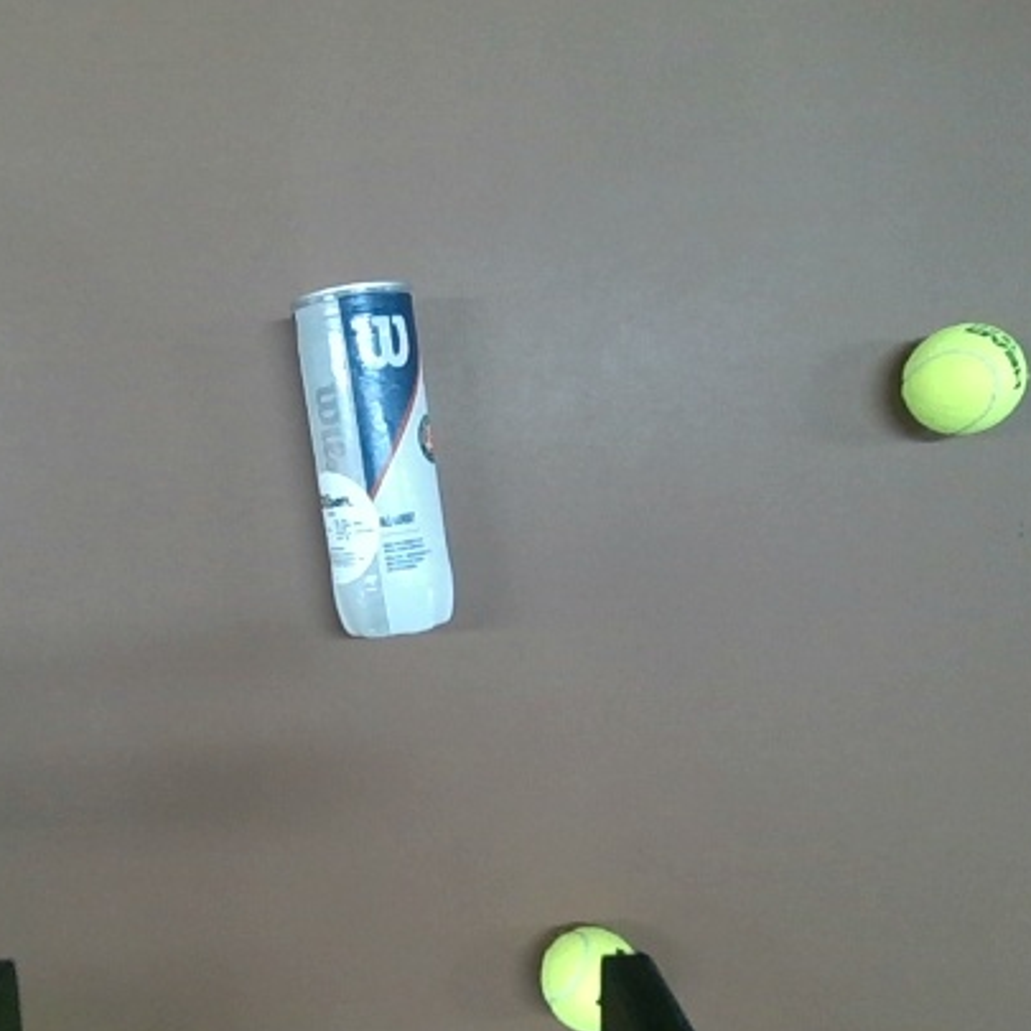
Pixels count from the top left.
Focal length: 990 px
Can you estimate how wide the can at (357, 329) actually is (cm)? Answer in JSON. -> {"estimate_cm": 7.1}
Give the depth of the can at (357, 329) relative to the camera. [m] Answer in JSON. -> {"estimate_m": 0.567}
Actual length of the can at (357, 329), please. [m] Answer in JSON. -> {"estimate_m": 0.204}
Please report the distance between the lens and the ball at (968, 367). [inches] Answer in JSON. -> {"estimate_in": 23.0}
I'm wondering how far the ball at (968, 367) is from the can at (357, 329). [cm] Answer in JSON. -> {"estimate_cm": 36.5}
